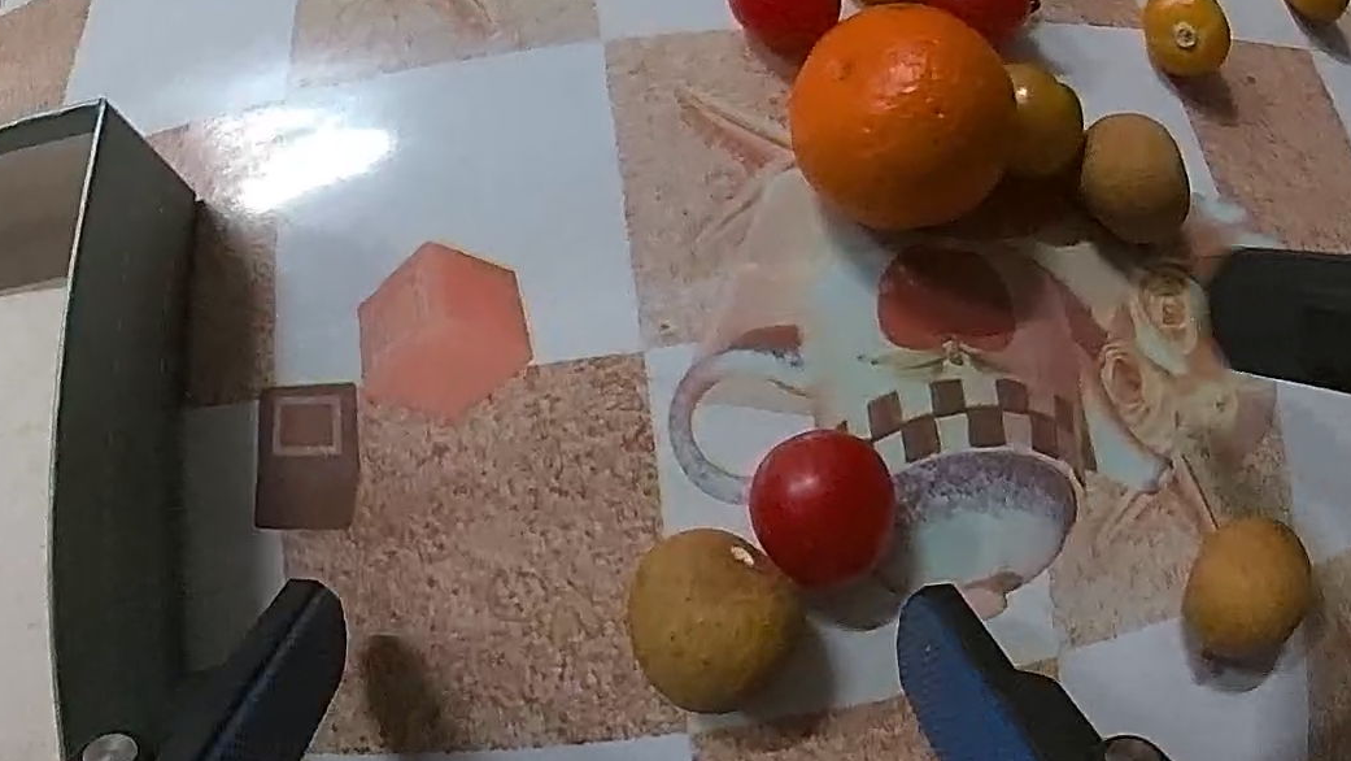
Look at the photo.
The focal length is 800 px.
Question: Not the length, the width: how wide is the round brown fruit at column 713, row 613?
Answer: 2.4cm

